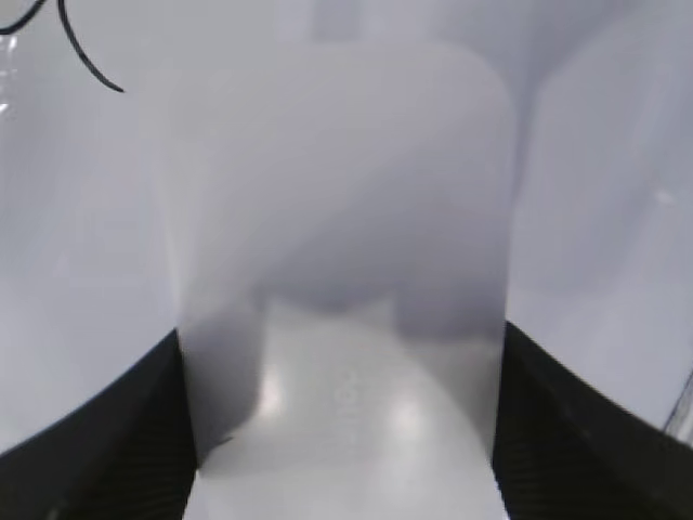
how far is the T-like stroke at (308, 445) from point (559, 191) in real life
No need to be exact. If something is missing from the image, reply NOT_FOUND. NOT_FOUND
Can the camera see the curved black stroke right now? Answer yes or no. Yes.
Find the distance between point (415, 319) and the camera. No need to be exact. 99 mm.
